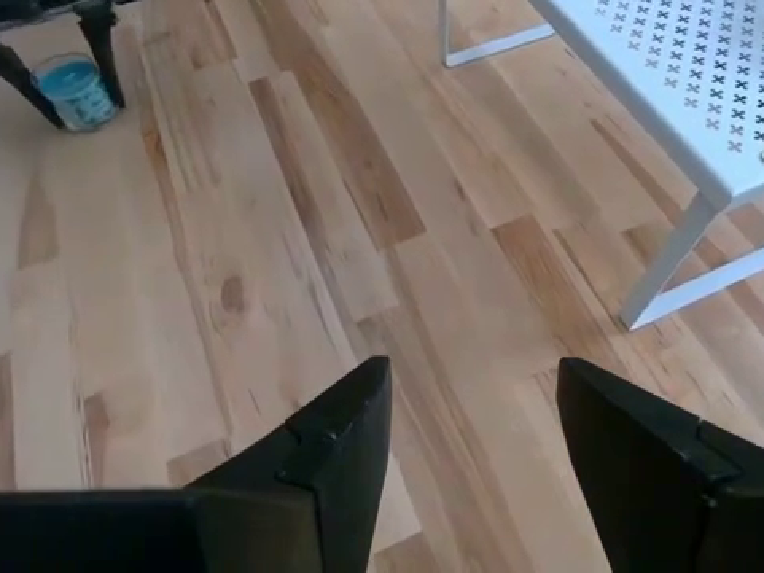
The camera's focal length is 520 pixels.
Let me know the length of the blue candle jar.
Roughly 6.8 cm.
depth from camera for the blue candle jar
Roughly 44.1 cm.
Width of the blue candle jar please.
Roughly 4.5 cm.
